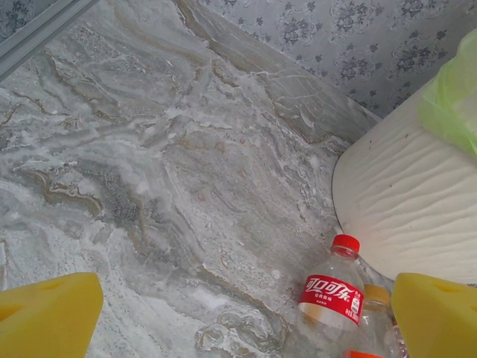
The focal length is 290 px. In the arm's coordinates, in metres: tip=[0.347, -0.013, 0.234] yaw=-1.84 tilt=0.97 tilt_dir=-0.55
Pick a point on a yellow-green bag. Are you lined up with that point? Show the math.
Yellow-green bag: at (455, 82)
Where the gripper would land if lowered vertically: (158, 313)
Offset right in the image ~ 0.193 m
Offset up in the image ~ 0.172 m
Image right, in the arm's axes = (cos(yaw), sin(yaw)) = (cos(-1.84), sin(-1.84)) = (-0.266, -0.964)
Image up, in the arm's axes = (-sin(yaw), cos(yaw)) = (0.964, -0.266)
Move = offset right * image right + offset up * image up = 0.193 * (-0.266, -0.964) + 0.172 * (0.964, -0.266) = (0.114, -0.232) m
Target = tip + move = (0.347, -0.013) + (0.114, -0.232) = (0.461, -0.245) m
Distance to move = sqrt(0.114**2 + (-0.232)**2) = 0.258 m
Lined up (within 0.02 m)? 0.258 >= 0.02, so no
